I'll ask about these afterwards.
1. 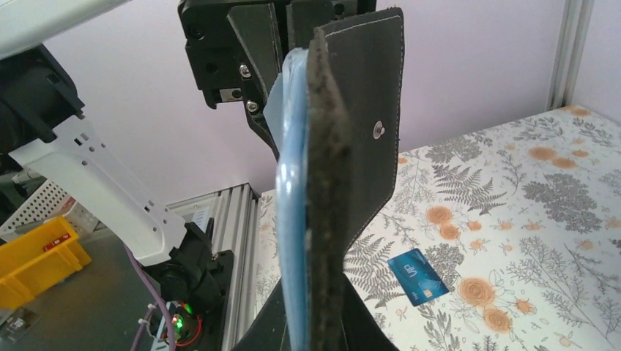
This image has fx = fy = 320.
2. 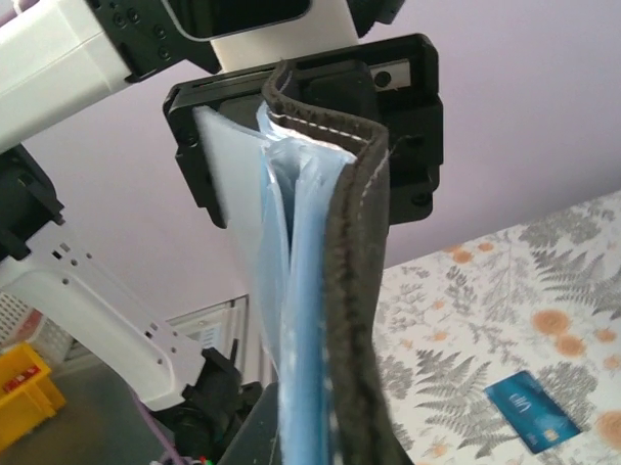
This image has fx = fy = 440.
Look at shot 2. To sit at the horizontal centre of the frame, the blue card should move left.
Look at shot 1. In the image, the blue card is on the right.
